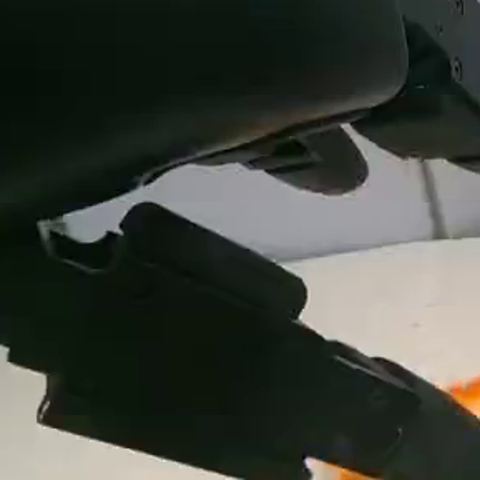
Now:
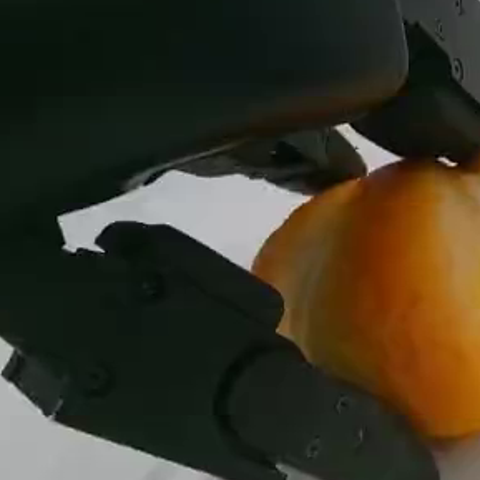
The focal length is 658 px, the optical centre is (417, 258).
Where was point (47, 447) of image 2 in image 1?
out of view
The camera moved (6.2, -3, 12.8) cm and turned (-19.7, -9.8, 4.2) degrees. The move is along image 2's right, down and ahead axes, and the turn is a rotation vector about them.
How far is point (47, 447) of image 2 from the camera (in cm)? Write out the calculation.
Same point in image 1: out of view, so can't triangulate
Estimated depth ≈ 21.3 cm
